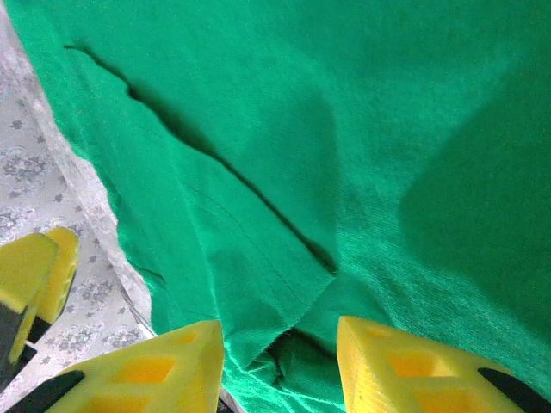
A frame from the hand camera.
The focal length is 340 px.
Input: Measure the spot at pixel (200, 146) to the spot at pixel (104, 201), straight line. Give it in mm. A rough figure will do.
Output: 231
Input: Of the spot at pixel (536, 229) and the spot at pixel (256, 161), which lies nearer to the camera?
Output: spot at pixel (536, 229)
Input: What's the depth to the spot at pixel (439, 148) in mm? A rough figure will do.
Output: 65
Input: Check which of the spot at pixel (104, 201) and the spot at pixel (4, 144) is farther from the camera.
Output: spot at pixel (4, 144)
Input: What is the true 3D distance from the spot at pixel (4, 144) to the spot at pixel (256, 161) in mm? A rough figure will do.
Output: 511
